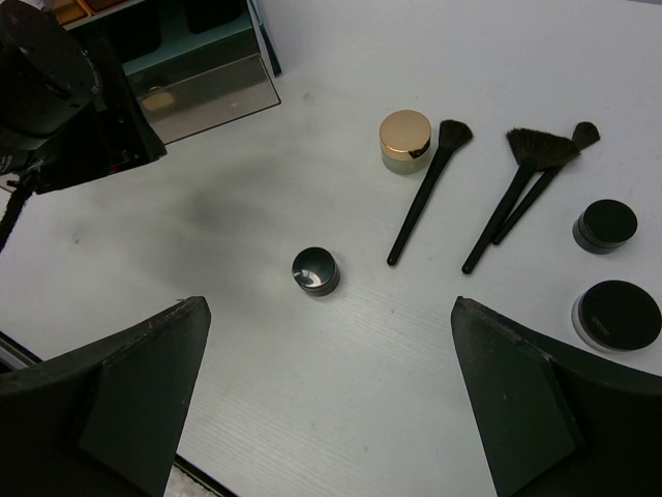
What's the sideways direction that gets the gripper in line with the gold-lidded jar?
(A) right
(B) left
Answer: (A)
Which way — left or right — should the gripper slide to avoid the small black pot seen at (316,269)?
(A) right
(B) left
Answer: (A)
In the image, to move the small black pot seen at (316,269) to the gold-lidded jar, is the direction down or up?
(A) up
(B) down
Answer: (A)
